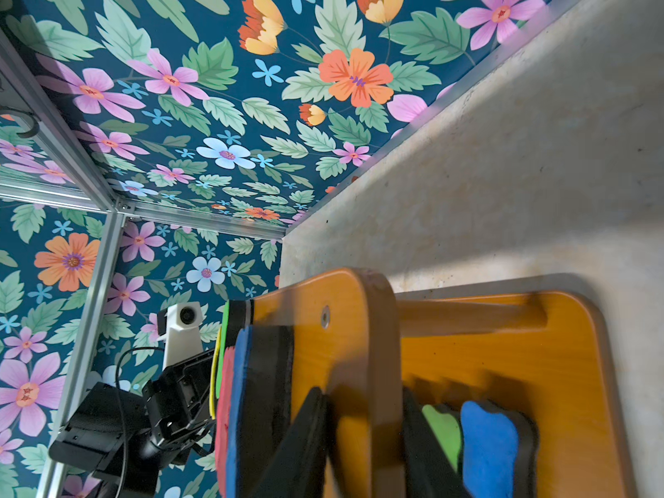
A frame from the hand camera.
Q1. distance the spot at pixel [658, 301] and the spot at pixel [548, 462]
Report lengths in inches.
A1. It's about 3.7 inches.

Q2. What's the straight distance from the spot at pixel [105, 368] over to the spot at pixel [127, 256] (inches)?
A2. approx 9.6 inches

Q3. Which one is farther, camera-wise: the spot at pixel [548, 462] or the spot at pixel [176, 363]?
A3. The farther one is the spot at pixel [176, 363].

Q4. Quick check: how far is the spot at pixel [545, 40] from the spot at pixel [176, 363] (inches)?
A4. ~16.5 inches

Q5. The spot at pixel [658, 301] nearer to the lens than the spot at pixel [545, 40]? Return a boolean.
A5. true

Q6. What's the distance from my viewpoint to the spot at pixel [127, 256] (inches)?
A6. The spot at pixel [127, 256] sits about 28.8 inches away.

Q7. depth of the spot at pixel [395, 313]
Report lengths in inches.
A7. It's about 3.0 inches away.

